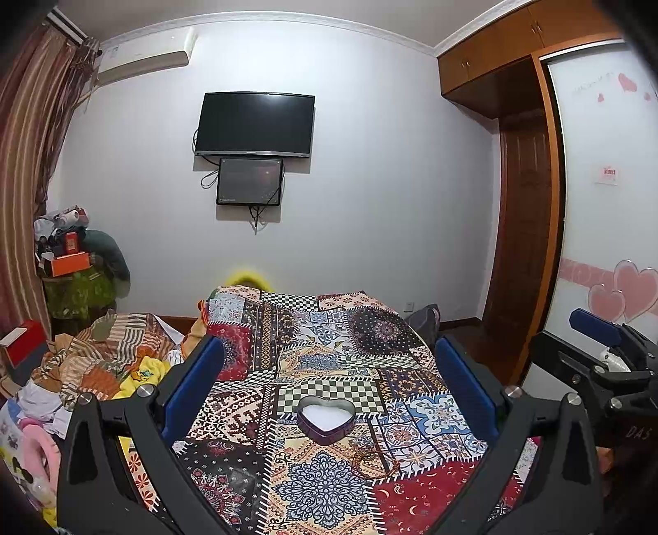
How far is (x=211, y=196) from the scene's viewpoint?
4.726 ft

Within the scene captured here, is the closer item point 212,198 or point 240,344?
point 240,344

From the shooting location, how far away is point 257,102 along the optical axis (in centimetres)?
131.1

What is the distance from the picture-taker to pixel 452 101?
1659 mm

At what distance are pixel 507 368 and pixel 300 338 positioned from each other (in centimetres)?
163.6

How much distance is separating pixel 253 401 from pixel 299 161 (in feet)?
4.75

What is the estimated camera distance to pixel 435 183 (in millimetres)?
1774

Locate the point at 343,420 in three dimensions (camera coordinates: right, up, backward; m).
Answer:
(0.023, -0.262, -0.370)

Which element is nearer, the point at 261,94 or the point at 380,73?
the point at 261,94

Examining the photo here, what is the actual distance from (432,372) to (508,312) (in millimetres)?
1610

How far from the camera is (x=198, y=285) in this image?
1537mm

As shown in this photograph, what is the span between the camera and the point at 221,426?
13.29 inches

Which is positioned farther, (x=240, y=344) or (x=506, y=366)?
(x=506, y=366)

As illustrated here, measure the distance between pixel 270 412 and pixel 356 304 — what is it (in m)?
0.66

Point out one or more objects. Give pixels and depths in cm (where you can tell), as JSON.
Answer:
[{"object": "thin brown bead bracelet", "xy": [372, 461]}, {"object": "patchwork bedspread", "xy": [329, 362], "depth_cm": 63.2}, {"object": "purple heart-shaped tin", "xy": [326, 419], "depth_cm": 37.1}, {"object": "wall TV", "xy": [255, 124], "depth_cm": 134.2}]

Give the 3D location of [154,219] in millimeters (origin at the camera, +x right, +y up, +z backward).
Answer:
(-1165, 308, -1363)

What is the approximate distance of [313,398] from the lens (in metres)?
0.42

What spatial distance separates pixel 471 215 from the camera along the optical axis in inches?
75.27
